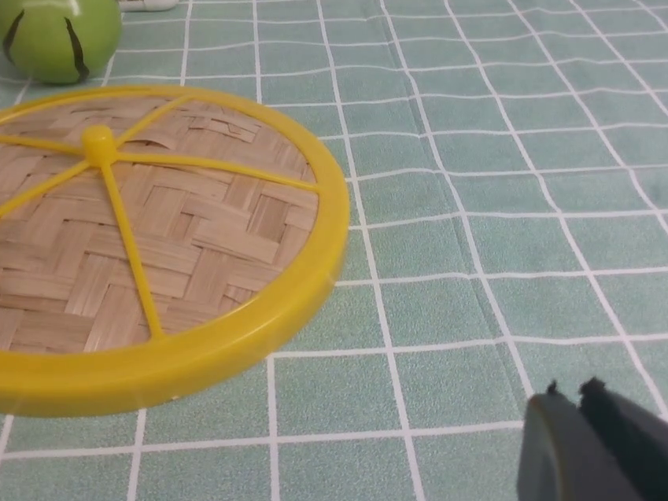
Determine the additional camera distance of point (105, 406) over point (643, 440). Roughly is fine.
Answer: ~0.15 m
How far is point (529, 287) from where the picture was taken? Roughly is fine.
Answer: ~0.31 m
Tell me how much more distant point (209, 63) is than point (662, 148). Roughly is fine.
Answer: ~0.07 m
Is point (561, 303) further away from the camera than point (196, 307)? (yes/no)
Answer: Yes
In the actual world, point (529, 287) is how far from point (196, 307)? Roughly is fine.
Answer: ~0.14 m
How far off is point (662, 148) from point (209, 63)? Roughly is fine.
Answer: ~0.27 m
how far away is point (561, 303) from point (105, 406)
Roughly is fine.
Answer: ~0.19 m
